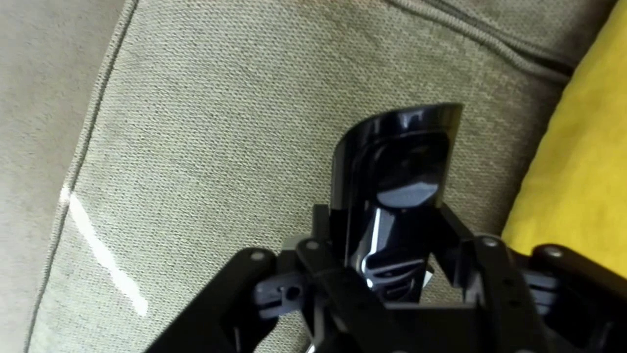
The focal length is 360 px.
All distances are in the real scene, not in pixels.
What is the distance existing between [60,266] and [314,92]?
0.875ft

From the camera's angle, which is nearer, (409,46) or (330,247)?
(330,247)

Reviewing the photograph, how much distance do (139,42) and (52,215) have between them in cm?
76.0

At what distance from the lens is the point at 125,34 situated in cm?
27.5

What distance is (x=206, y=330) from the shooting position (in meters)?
0.086

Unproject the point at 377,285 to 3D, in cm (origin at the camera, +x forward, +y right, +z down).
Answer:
(15.5, 2.6, 4.6)

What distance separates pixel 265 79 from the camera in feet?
0.866

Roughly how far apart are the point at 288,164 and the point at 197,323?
0.192 meters

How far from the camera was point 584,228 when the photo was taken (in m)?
0.215

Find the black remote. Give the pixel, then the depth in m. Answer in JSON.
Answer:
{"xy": [399, 206], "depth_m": 0.140}

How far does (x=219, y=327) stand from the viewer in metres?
0.087

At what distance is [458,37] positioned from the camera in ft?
0.848

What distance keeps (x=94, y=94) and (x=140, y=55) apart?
0.052m

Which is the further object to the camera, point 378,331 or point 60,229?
point 60,229

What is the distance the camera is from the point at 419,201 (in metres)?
0.141

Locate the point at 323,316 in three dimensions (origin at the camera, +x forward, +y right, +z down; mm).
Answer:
(102, 2, 39)

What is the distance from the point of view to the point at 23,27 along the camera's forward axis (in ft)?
2.377

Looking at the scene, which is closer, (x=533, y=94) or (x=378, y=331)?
(x=378, y=331)
